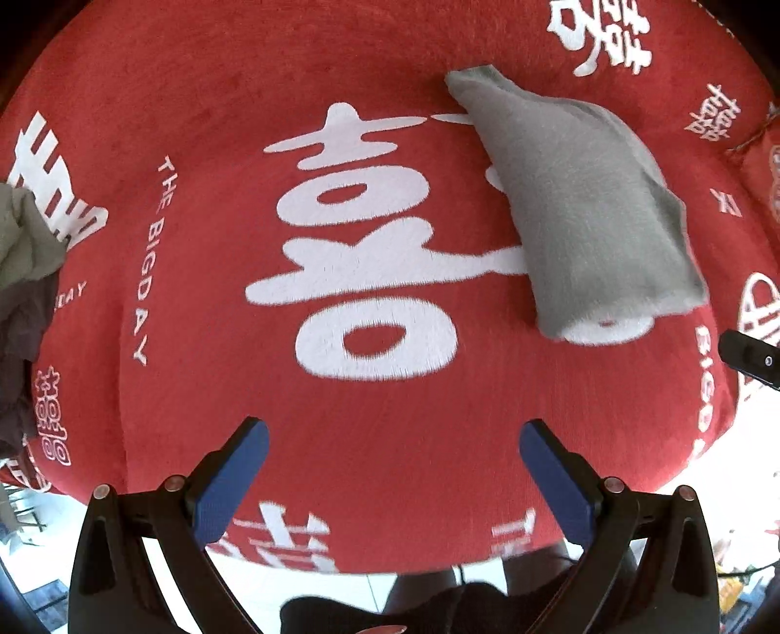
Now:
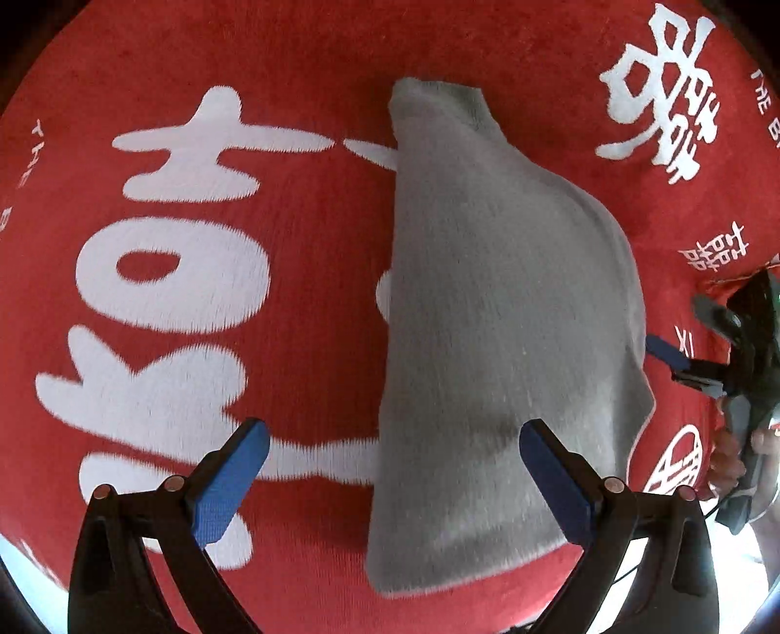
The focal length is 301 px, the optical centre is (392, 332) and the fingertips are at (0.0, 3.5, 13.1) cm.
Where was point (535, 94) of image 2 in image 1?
[523, 54]
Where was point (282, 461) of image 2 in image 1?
[465, 268]
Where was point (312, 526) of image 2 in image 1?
[493, 312]
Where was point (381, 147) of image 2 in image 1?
[456, 114]
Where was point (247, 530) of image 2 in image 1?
[451, 324]
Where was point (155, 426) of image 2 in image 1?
[374, 271]
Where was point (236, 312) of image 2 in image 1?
[414, 199]
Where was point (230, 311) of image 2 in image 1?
[410, 200]
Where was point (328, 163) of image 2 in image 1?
[429, 128]
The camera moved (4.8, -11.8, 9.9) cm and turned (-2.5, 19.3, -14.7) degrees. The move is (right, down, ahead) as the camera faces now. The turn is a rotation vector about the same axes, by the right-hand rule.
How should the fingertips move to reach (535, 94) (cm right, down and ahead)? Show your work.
In image 1: (523, 54)
Lens distortion: too large to triangulate
Depth by eye ≈ 14.0 cm
Right of the camera ≈ 9.8 cm
Down from the camera ≈ -16.3 cm
From the fingertips = (right, down, depth) - fingertips = (9.8, -16.3, 14.0) - (0.0, 3.5, 13.1) = (9.8, -19.8, 0.9) cm
Between the fingers? no
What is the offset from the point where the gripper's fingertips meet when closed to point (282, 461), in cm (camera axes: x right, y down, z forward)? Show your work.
In image 1: (465, 268)
Lens distortion: too large to triangulate
Depth by eye ≈ 13.3 cm
Right of the camera ≈ -5.5 cm
Down from the camera ≈ 6.4 cm
From the fingertips = (right, down, depth) - fingertips = (-5.5, 6.4, 13.3) - (0.0, 3.5, 13.1) = (-5.5, 2.9, 0.2) cm
Between the fingers? no
